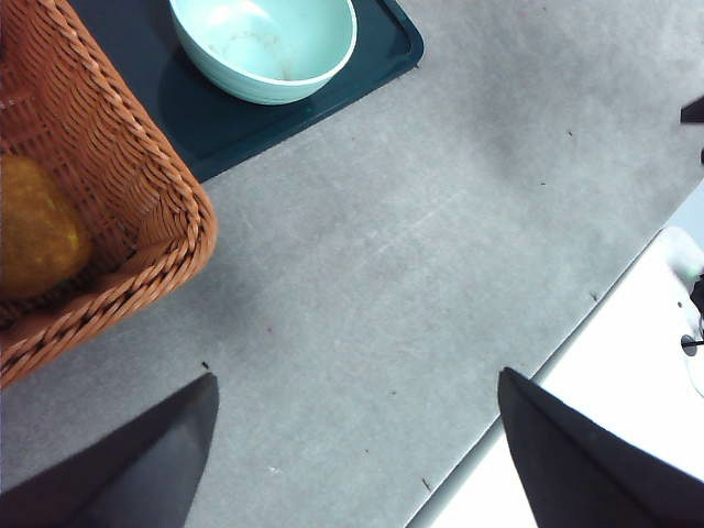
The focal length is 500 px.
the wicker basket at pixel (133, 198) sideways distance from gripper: left by 12.6 cm
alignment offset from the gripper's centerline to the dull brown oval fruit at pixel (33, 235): left by 15.1 cm; up by 0.2 cm
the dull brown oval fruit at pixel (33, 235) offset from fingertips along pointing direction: 11.6 cm
